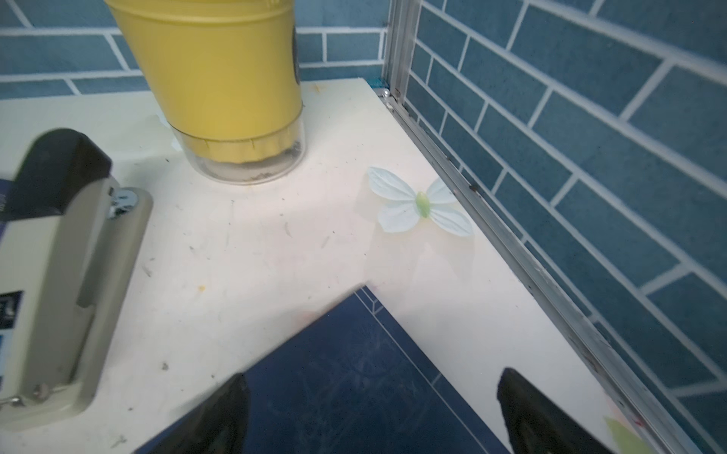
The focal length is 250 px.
### Depth check: is the corner book at <353, 373> in front of pixel <198, 419> from the camera's point of view?
A: Yes B: No
B

### Find the distance between pixel <239, 135> and the camera.
A: 7 cm B: 19 cm C: 32 cm D: 12 cm
B

### Any idea how far pixel <74, 94> is from the corner book at <353, 373>?
A: 44 cm B: 21 cm
A

### Distance of pixel <192, 434> from the lens?
A: 5 cm B: 7 cm
B

### camera to pixel <109, 401> distance pls
A: 7 cm B: 13 cm
B

### Camera-to-pixel <345, 182> range?
A: 13 cm B: 25 cm C: 18 cm D: 9 cm
B

